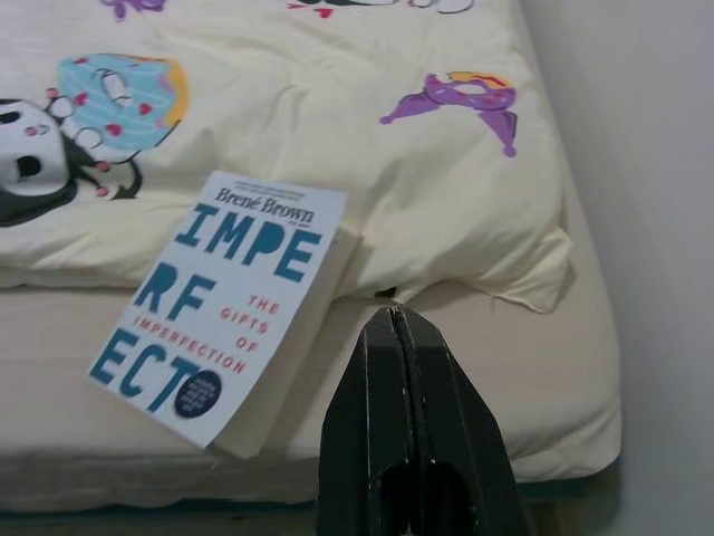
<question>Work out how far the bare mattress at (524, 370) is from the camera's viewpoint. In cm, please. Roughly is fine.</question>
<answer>37</answer>
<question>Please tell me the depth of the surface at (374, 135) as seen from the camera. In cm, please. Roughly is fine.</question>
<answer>40</answer>
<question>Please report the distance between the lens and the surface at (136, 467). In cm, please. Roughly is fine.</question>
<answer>32</answer>
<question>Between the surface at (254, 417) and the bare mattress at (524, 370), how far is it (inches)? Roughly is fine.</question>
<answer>9</answer>
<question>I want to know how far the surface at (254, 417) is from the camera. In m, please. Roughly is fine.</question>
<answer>0.31</answer>
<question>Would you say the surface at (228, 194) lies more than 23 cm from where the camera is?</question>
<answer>yes</answer>
